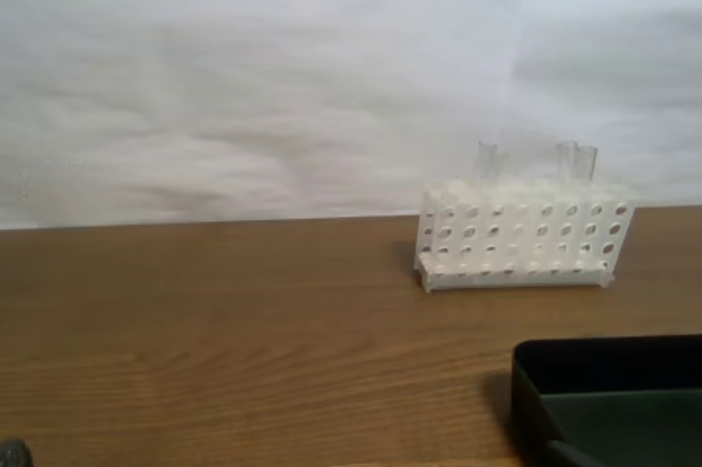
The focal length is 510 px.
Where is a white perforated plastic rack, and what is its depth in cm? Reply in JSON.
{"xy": [526, 233], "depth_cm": 45.5}
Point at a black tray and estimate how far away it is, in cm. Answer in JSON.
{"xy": [669, 406], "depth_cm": 34.2}
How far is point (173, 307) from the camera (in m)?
0.469
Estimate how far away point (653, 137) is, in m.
0.606
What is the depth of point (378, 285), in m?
0.495
